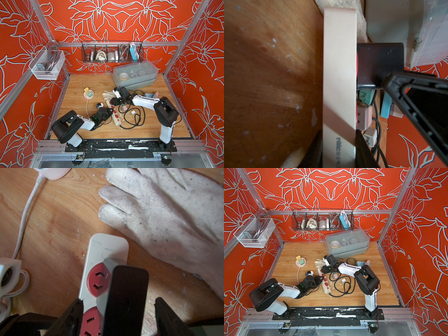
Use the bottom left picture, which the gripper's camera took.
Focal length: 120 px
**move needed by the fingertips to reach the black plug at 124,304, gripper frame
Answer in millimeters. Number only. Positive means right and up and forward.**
+4, +20, -14

